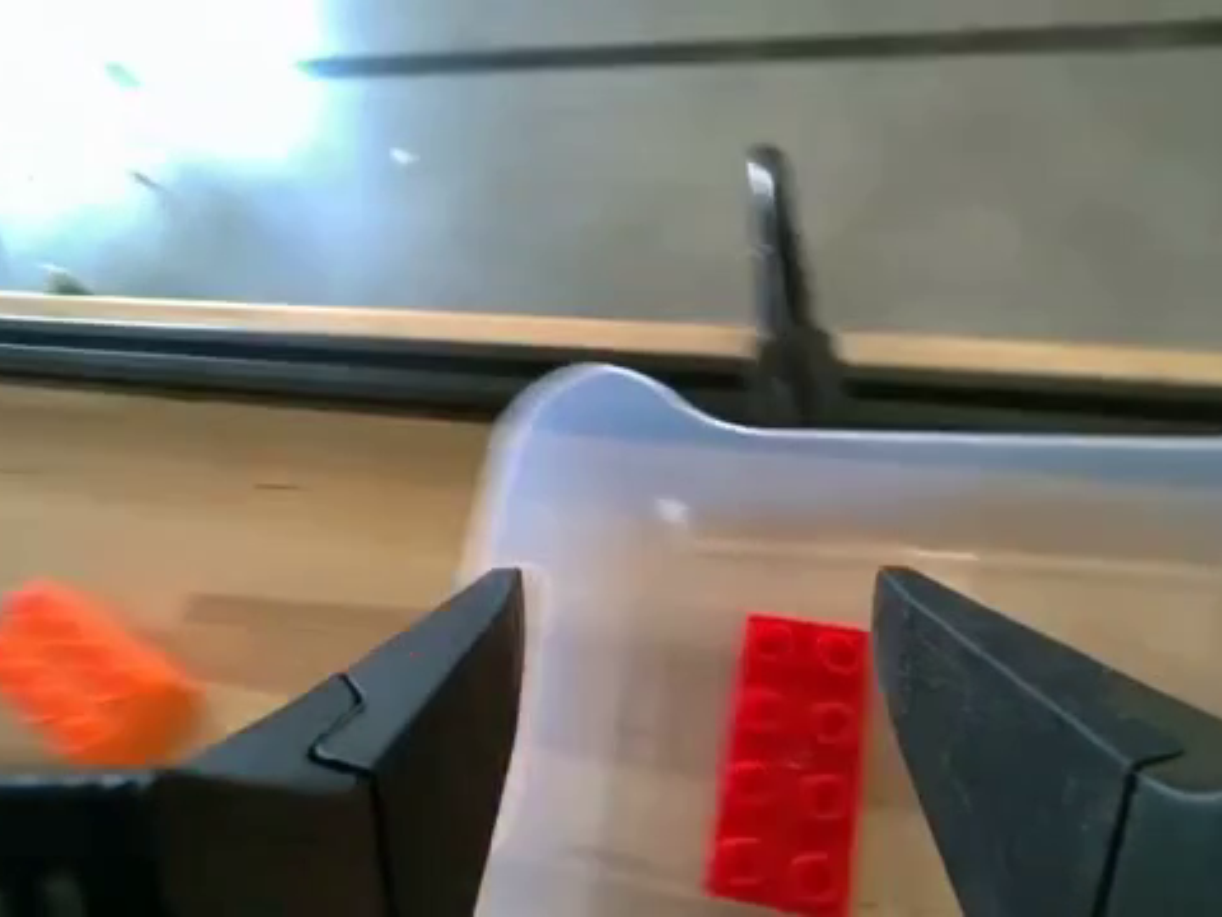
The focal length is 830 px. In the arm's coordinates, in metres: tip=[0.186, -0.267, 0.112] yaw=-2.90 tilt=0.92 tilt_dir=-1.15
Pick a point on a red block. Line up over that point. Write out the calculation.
Red block: at (793, 767)
Going straight down, the gripper lands at: (769, 746)
Error right in the picture ≈ 0.005 m
Error up in the picture ≈ -0.004 m
Picture right, in the arm's axes = (cos(yaw), sin(yaw)) = (cos(-2.90), sin(-2.90)) = (-0.971, -0.239)
Picture up, in the arm's axes = (-sin(yaw), cos(yaw)) = (0.239, -0.971)
Move = error right × picture right + error up × picture up = 0.005 × (-0.971, -0.239) + (-0.004) × (0.239, -0.971) = (-0.006, 0.003) m
Target = tip + move = (0.186, -0.267) + (-0.006, 0.003) = (0.180, -0.264) m
Length of the move = √((-0.006)² + 0.003²) = 0.007 m
Already lined up (within 0.02 m)? 0.007 < 0.02, so yes
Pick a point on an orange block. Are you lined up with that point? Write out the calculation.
Orange block: at (95, 689)
Going straight down, the gripper lands at: (769, 746)
Error right in the picture ≈ -0.190 m
Error up in the picture ≈ 0.023 m
Picture right, in the arm's axes = (cos(yaw), sin(yaw)) = (cos(-2.90), sin(-2.90)) = (-0.971, -0.239)
Picture up, in the arm's axes = (-sin(yaw), cos(yaw)) = (0.239, -0.971)
Move = error right × picture right + error up × picture up = -0.190 × (-0.971, -0.239) + 0.023 × (0.239, -0.971) = (0.190, 0.023) m
Target = tip + move = (0.186, -0.267) + (0.190, 0.023) = (0.376, -0.244) m
Length of the move = √(0.190² + 0.023²) = 0.191 m
Lined up (within 0.02 m)? 0.191 ≥ 0.02, so no
